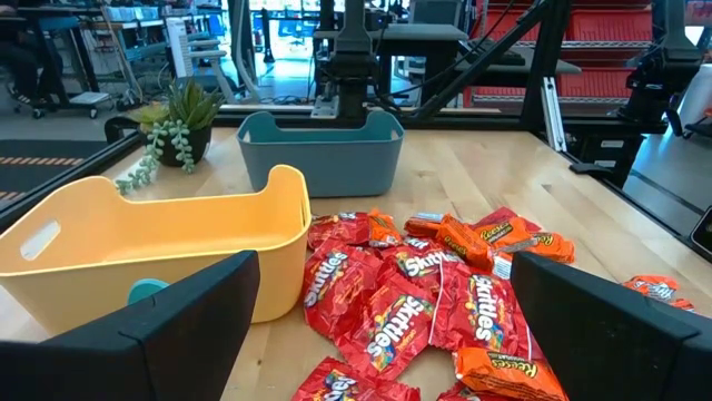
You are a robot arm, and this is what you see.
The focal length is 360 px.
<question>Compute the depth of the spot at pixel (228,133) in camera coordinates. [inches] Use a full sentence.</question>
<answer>Looking through the camera, the spot at pixel (228,133) is about 27.0 inches away.</answer>
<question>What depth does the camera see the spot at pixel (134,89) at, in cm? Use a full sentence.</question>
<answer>The spot at pixel (134,89) has a depth from the camera of 322.7 centimeters.</answer>
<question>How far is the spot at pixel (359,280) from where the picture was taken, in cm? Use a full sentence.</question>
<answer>Measured from the camera, the spot at pixel (359,280) is 29.8 centimeters away.</answer>
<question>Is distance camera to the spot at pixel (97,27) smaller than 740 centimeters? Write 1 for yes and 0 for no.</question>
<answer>1</answer>
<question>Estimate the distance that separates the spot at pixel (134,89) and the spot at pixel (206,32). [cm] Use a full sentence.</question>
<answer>The real-world distance between the spot at pixel (134,89) and the spot at pixel (206,32) is approximately 83.6 centimeters.</answer>
